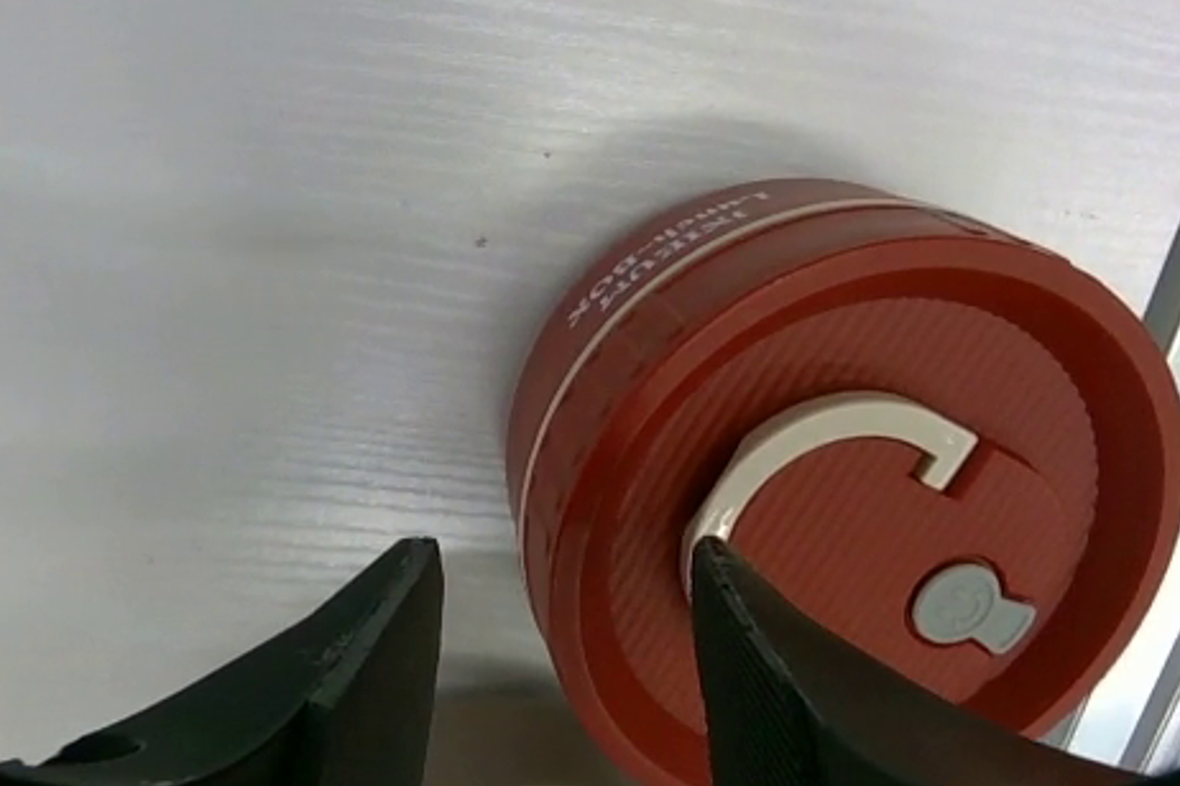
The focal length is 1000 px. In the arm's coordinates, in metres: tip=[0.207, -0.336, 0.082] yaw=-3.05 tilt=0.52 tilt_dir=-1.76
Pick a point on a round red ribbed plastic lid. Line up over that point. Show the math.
Round red ribbed plastic lid: pixel (849, 381)
Going straight down, the gripper lands at: (550, 536)
Gap right in the image ≈ 0.049 m
Gap up in the image ≈ 0.022 m
Image right, in the arm's axes = (cos(yaw), sin(yaw)) = (cos(-3.05), sin(-3.05)) = (-0.996, -0.091)
Image up, in the arm's axes = (-sin(yaw), cos(yaw)) = (0.091, -0.996)
Move = gap right × image right + gap up × image up = 0.049 × (-0.996, -0.091) + 0.022 × (0.091, -0.996) = (-0.047, -0.026) m
New position = tip + move = (0.207, -0.336) + (-0.047, -0.026) = (0.160, -0.362) m
Distance to move = √((-0.047)² + (-0.026)²) = 0.054 m
Lined up already (within 0.02 m)? 0.054 ≥ 0.02, so no
